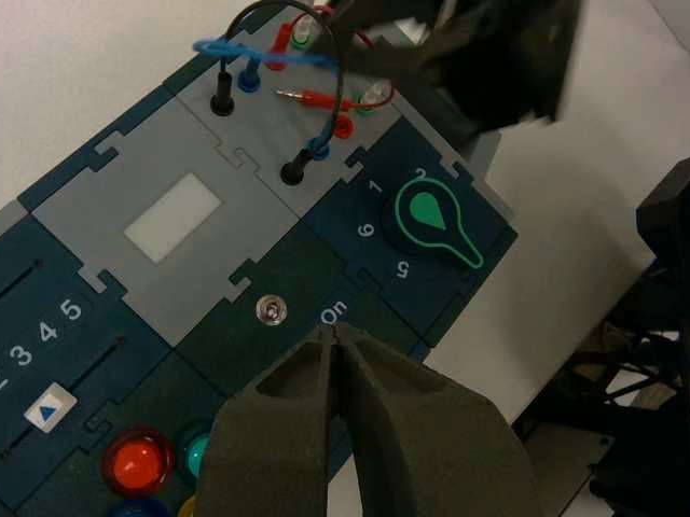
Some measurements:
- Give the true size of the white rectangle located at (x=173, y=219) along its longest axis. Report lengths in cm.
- 4.9 centimetres.
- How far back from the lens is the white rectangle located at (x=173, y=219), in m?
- 0.251 metres.
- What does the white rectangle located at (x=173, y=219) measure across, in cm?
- 2.5 centimetres.
